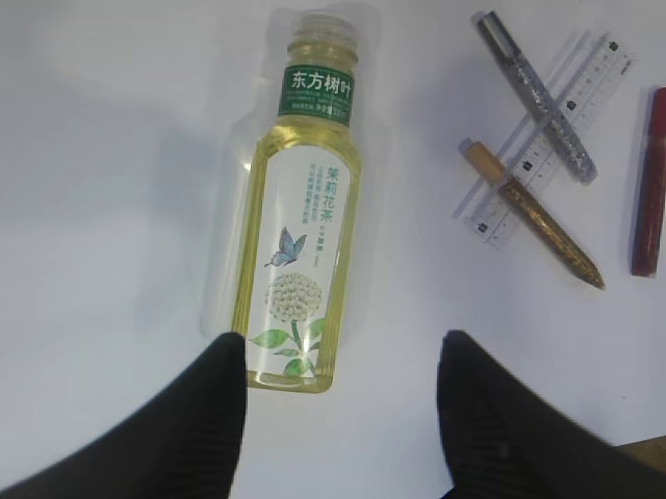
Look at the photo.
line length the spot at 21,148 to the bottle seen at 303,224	174 mm.
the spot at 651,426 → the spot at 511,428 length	363 mm.
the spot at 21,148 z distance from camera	298 mm.
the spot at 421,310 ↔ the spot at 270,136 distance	152 mm.
